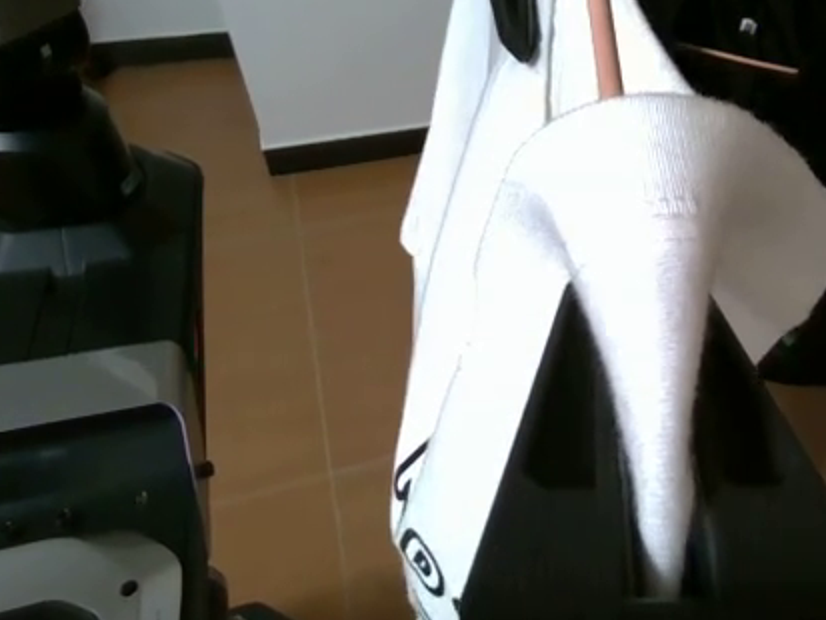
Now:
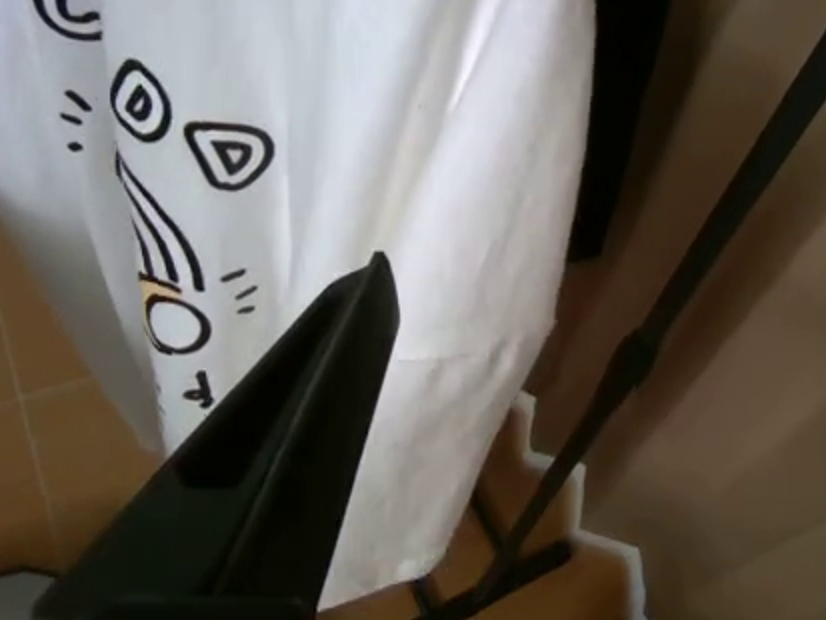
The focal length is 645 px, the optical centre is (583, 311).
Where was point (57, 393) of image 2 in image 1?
[356, 473]
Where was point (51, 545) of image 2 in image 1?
[345, 607]
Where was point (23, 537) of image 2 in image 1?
[327, 597]
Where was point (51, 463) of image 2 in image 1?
[349, 534]
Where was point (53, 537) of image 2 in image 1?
[347, 600]
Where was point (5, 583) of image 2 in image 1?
out of view
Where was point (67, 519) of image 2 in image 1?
[358, 586]
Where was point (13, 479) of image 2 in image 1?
[322, 545]
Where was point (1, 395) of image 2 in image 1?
[318, 471]
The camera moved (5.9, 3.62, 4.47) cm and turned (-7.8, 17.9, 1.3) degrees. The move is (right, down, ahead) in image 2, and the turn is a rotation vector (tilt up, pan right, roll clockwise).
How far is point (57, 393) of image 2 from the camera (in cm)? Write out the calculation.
Match in image 1: (356, 473)
Lens distortion: too large to triangulate
Depth ~ 102.6 cm
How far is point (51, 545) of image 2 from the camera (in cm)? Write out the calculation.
Match in image 1: (345, 607)
Lens distortion: too large to triangulate
Depth ~ 92.0 cm
